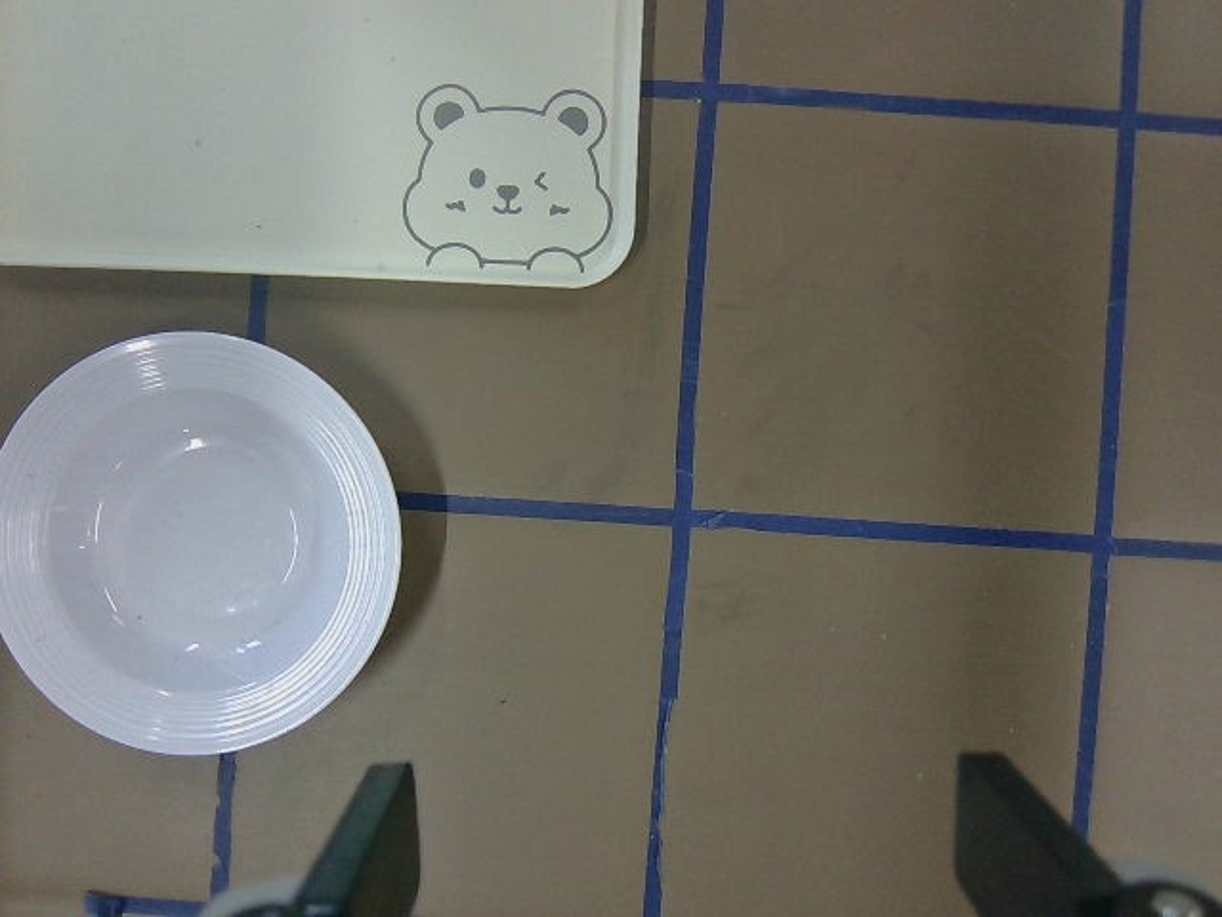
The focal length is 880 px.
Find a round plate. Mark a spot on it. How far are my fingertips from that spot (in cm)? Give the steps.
Where the fingertips would meet: pixel (682, 784), depth ≈ 16.0 cm
Round plate: pixel (201, 507), depth ≈ 49.4 cm
Forward = object depth − fingertip depth = 49.4 − 16.0 = 33.4 cm
Right of the fingertips ≈ -24.7 cm
Down from the fingertips ≈ -2.9 cm
Total distance = √(forward² + right² + down²) = √(33.4² + (-24.7)² + (-2.9)²) = 41.6 cm
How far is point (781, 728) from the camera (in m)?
0.503
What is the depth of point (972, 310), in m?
0.502
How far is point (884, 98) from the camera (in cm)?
50.0
